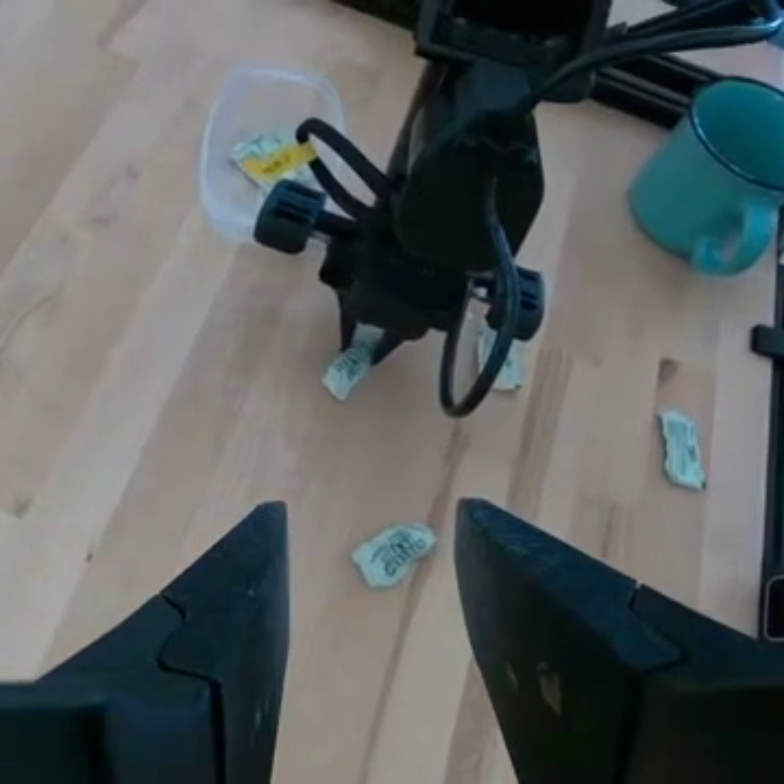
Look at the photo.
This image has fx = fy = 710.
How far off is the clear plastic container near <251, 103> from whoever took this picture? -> That's 57.0 cm.
